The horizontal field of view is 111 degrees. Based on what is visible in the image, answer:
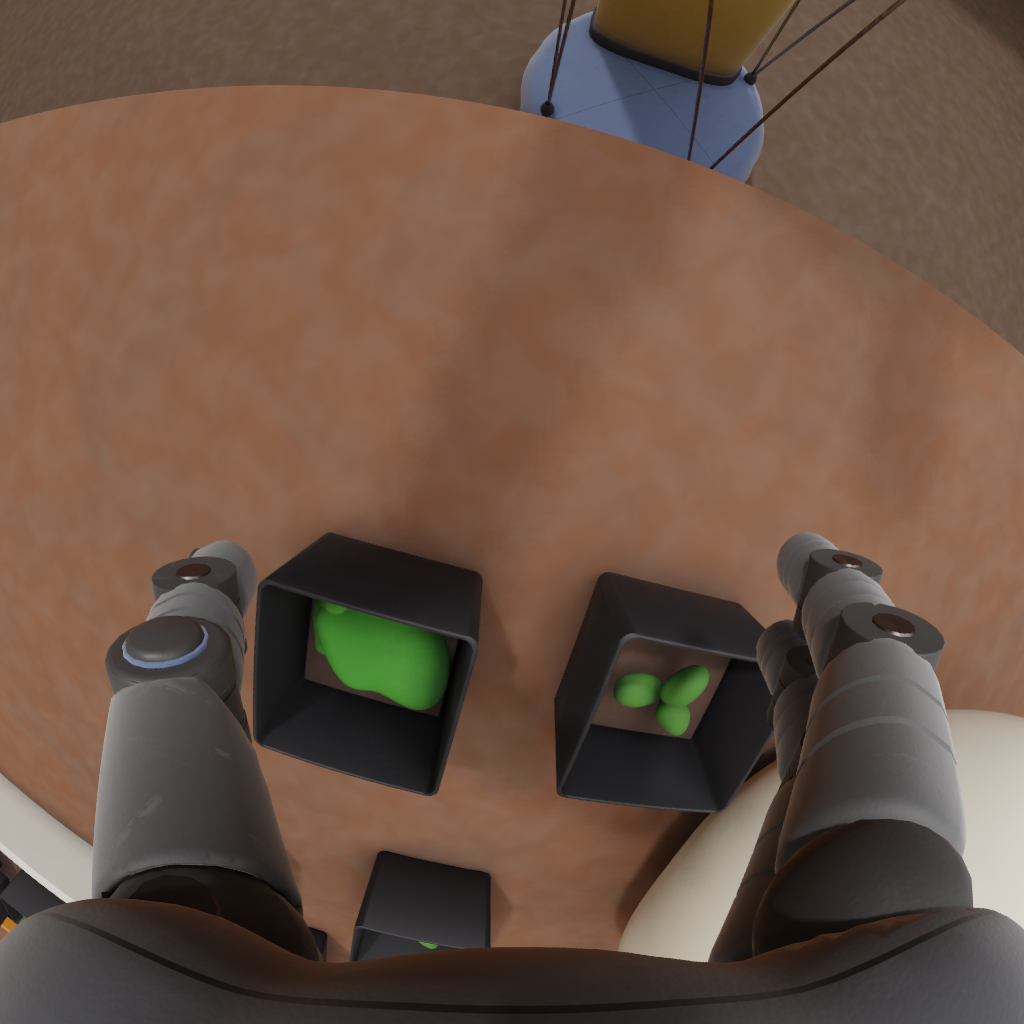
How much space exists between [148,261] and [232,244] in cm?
10.3

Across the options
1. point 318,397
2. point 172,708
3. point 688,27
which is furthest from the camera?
point 688,27

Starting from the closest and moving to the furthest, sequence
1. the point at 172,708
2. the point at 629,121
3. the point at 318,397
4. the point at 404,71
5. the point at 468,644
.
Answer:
the point at 172,708
the point at 468,644
the point at 318,397
the point at 629,121
the point at 404,71

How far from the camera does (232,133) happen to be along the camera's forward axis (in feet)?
1.180

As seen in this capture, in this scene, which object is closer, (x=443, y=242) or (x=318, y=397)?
(x=443, y=242)

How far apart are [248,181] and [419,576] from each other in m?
0.393

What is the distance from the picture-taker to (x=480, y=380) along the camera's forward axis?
42.5cm

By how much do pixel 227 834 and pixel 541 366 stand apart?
40.8 cm

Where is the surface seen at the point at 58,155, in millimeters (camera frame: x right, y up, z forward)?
(-527, 414, 347)

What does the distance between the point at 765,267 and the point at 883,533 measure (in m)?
0.295

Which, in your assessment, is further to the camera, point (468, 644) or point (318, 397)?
point (318, 397)

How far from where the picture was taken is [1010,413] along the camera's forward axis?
0.415 m

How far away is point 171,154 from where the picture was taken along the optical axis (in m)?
0.361

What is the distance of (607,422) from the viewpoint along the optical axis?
1.418 ft

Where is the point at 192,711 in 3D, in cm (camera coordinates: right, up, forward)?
(-5.0, -3.1, 6.8)

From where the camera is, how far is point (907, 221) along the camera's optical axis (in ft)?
3.372

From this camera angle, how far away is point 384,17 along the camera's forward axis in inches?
36.08

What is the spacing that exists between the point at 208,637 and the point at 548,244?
15.75 inches

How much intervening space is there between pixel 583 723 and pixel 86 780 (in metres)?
0.822

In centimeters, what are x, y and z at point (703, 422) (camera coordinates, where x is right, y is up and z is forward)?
(16.5, 7.7, 43.1)

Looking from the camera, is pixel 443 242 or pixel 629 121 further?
pixel 629 121

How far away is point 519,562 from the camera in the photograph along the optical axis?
1.528 feet

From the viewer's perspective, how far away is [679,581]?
0.469 meters
